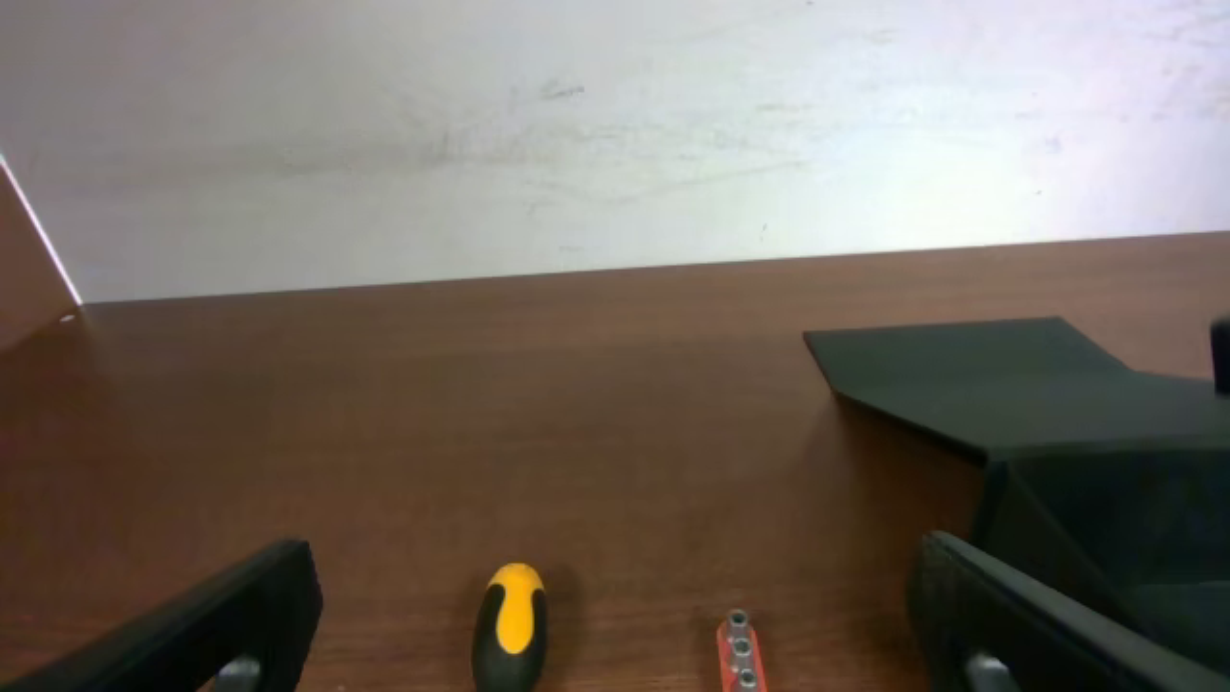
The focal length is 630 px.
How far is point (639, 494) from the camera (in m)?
0.350
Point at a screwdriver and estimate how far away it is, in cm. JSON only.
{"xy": [510, 631], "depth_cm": 24.5}
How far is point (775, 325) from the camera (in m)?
0.510
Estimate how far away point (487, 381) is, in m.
0.459
